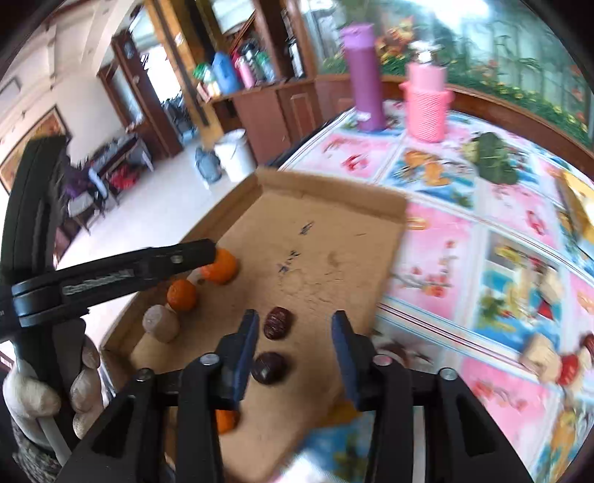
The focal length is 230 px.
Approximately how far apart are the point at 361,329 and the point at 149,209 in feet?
8.514

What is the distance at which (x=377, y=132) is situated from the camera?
1.263 ft

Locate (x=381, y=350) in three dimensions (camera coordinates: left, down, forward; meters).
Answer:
(-0.064, 0.081, 0.150)

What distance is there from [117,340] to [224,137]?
197.3 cm

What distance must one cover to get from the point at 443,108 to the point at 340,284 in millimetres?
345

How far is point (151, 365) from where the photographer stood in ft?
0.565

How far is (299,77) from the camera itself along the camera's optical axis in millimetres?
1222

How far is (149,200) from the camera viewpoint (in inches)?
88.70

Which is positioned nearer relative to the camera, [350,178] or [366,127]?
[350,178]

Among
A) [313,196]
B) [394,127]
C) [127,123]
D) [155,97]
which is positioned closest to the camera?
[313,196]

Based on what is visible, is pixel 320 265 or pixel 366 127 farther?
pixel 366 127

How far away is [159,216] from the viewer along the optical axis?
75.21 inches

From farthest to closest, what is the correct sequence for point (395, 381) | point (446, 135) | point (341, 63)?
1. point (341, 63)
2. point (446, 135)
3. point (395, 381)

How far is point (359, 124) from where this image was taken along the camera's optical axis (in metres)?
0.398

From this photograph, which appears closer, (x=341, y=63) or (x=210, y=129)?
(x=341, y=63)

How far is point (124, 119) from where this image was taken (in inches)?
117.36

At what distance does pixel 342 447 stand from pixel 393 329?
0.325 feet

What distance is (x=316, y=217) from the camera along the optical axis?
255 mm

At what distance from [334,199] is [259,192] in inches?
4.36

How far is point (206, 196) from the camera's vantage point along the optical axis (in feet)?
6.168

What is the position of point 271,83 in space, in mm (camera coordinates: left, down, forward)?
(158, -1036, 1234)

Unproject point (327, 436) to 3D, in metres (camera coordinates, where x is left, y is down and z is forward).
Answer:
(-0.022, 0.134, 0.114)

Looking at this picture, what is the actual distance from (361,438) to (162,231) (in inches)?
79.31
